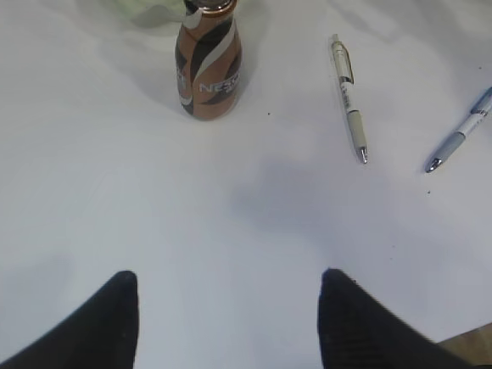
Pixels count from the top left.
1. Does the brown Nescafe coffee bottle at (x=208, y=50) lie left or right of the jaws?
To bring the tool in line with the brown Nescafe coffee bottle at (x=208, y=50), nudge it left.
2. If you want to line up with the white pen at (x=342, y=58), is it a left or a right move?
In this image, the white pen at (x=342, y=58) sits on the gripper's right.
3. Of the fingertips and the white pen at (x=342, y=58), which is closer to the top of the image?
The white pen at (x=342, y=58) is closer to the top edge than the fingertips.
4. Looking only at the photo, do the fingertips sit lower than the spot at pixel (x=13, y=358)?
No.
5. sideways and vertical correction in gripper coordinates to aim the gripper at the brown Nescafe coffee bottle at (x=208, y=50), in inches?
In the tool frame, pointing the fingers straight at the brown Nescafe coffee bottle at (x=208, y=50) calls for a shift of 0.5in left and 2.3in up.
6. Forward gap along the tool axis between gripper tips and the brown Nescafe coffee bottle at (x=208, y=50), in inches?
Along where the gripper points, the separation between its tips and the brown Nescafe coffee bottle at (x=208, y=50) is 8.9in.
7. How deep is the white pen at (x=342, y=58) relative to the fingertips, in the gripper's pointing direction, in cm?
Along where the gripper points, the separation between its tips and the white pen at (x=342, y=58) is 35.7cm.
